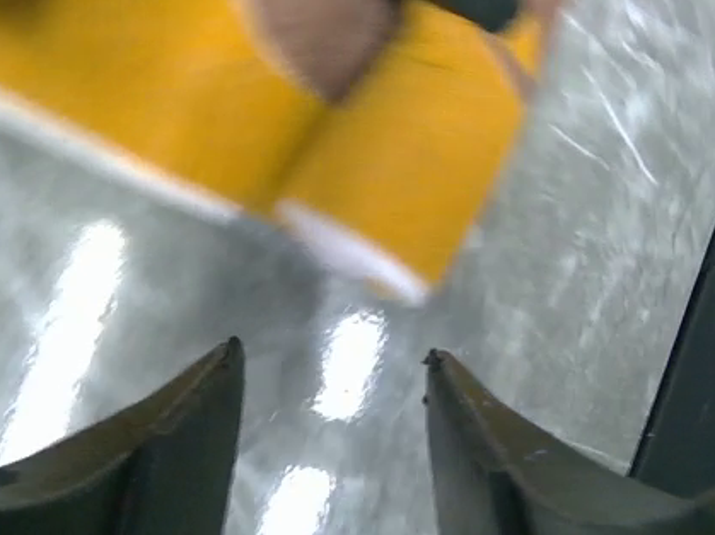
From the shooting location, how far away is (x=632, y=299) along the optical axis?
0.25 meters

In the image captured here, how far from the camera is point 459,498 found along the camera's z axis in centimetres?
9.9

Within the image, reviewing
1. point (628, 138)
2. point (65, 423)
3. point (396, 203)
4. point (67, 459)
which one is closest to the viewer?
point (67, 459)

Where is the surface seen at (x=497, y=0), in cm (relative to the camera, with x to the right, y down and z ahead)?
(4.1, -7.8, 19.5)

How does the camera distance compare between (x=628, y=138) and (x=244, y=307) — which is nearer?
(x=244, y=307)

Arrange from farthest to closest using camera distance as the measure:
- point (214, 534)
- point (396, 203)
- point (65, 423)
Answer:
point (65, 423) → point (396, 203) → point (214, 534)

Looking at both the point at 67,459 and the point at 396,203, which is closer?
the point at 67,459

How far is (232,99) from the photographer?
0.21m

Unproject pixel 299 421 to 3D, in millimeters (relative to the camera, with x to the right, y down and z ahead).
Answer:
(-20, 53, 229)

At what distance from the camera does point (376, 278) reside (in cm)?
19.3

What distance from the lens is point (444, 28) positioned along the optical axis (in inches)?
7.71

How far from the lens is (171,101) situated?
20.9 centimetres

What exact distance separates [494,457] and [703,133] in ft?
0.72

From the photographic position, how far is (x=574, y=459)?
0.09 m

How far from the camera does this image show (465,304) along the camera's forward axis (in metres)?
0.24

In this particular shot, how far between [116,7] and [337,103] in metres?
0.07

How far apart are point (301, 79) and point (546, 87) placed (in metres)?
0.09

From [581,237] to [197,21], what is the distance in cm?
15.3

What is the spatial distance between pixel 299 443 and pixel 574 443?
104 millimetres

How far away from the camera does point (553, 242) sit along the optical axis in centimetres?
24.5

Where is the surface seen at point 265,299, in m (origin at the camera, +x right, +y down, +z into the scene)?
(-0.031, 0.011, 0.225)

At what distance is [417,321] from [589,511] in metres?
0.17

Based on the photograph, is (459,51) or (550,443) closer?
(550,443)
